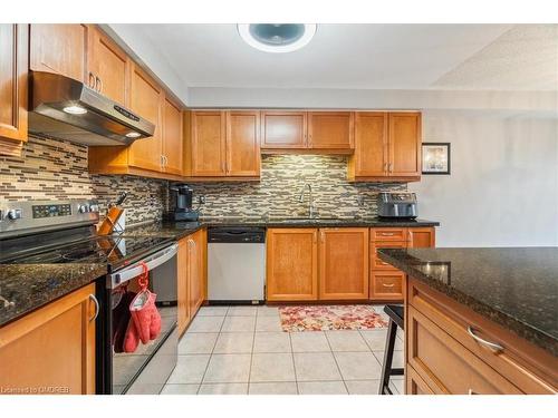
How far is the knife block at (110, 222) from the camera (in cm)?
210.0
